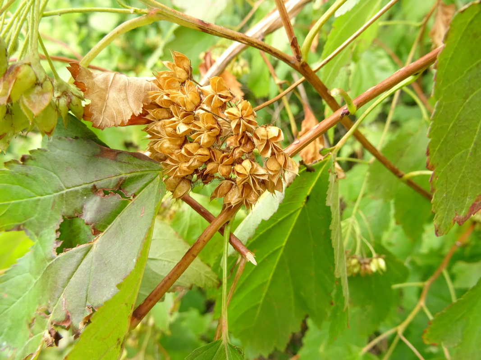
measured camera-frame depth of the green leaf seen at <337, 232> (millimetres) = 124
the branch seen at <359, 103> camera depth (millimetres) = 115
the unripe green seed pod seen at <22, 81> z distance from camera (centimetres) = 9.4
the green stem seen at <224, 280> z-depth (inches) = 4.3
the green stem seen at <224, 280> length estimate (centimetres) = 3.0
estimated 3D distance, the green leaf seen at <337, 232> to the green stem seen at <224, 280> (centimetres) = 3.4
